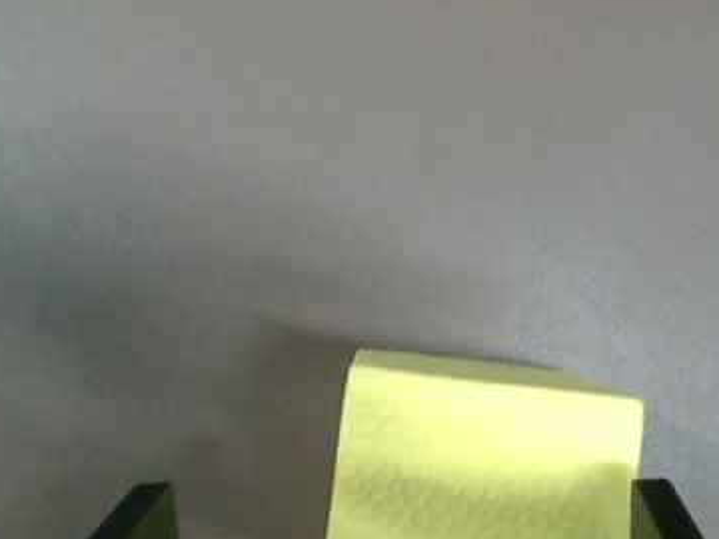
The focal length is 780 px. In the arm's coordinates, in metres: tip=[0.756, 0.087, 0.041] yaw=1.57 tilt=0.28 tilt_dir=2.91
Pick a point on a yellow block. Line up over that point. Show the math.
Yellow block: at (480, 518)
Where the gripper would land: (405, 491)
Gap right in the picture ≈ 0.014 m
Gap up in the picture ≈ -0.001 m
Picture right, in the arm's axes = (cos(yaw), sin(yaw)) = (cos(1.57), sin(1.57)) = (0.001, 1.000)
Picture up, in the arm's axes = (-sin(yaw), cos(yaw)) = (-1.000, 0.001)
Move = gap right × picture right + gap up × picture up = 0.014 × (0.001, 1.000) + (-0.001) × (-1.000, 0.001) = (0.001, 0.014) m
Goal = tip + move = (0.756, 0.087) + (0.001, 0.014) = (0.757, 0.101) m
Distance to move = √(0.001² + 0.014²) = 0.014 m
Lined up already (within 0.02 m)? 0.014 < 0.02, so yes
